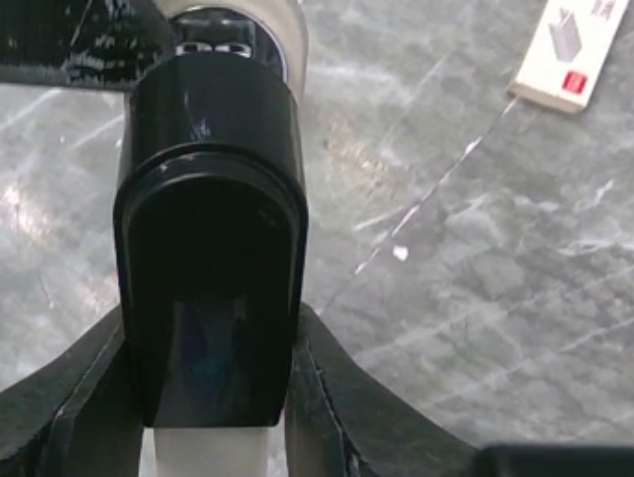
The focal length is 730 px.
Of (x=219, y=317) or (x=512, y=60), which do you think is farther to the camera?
(x=512, y=60)

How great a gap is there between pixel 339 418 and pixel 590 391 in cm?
25.7

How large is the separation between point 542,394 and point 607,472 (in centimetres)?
29.9

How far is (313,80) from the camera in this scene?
33.7 centimetres

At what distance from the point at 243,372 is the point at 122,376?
2.1 cm

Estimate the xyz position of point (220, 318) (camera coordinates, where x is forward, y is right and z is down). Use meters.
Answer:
(0.117, -0.016, 0.013)

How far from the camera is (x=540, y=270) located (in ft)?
1.056

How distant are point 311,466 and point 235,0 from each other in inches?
3.28

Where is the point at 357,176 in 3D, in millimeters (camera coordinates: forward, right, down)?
(332, 17, -28)

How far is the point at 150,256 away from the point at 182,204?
0.011 m

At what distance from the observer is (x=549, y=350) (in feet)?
1.046

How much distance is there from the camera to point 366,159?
0.332m

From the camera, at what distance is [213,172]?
0.098m

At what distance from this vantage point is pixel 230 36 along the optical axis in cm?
12.8

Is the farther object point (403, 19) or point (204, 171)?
point (403, 19)

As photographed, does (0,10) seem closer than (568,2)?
Yes

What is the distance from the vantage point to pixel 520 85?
316mm

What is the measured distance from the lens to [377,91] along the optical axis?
0.335 m

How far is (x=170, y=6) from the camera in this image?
0.132m

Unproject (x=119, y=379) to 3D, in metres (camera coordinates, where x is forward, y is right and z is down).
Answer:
(0.116, -0.032, 0.023)

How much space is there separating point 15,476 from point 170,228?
4.4 cm

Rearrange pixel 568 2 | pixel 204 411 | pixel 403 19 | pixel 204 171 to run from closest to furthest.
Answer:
pixel 204 171 → pixel 204 411 → pixel 568 2 → pixel 403 19

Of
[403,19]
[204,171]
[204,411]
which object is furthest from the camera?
[403,19]
